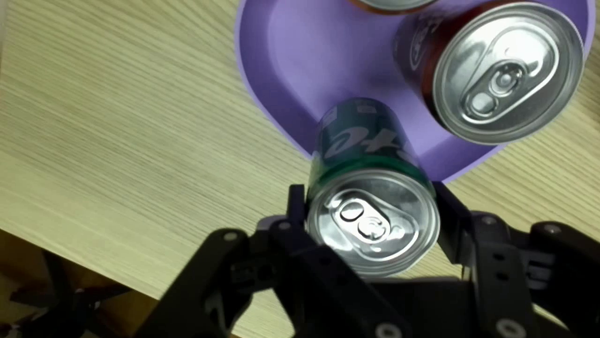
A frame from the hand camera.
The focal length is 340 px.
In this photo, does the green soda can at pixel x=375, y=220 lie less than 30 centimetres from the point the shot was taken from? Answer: Yes.
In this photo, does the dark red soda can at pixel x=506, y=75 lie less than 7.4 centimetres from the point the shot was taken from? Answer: No.
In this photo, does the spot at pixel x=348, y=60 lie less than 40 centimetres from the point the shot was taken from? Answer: Yes.
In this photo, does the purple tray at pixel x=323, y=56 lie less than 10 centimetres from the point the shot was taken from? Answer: No.
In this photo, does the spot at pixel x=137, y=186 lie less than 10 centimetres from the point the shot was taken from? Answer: No.
